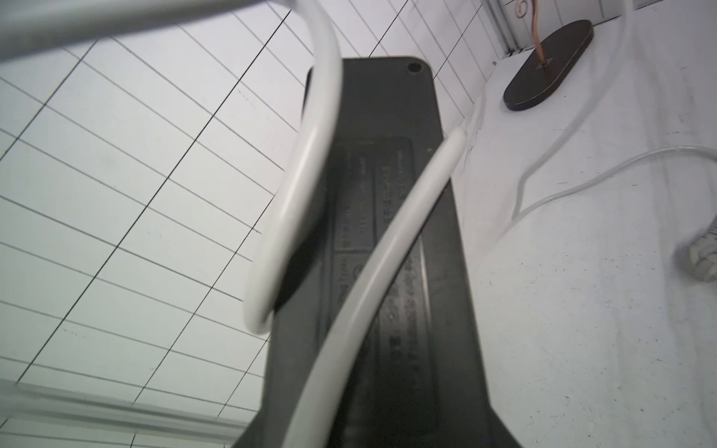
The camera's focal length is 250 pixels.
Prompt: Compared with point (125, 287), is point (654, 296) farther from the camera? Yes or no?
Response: No.

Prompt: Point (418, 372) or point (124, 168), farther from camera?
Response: Point (124, 168).

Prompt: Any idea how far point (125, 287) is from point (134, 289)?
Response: 1.2 cm.

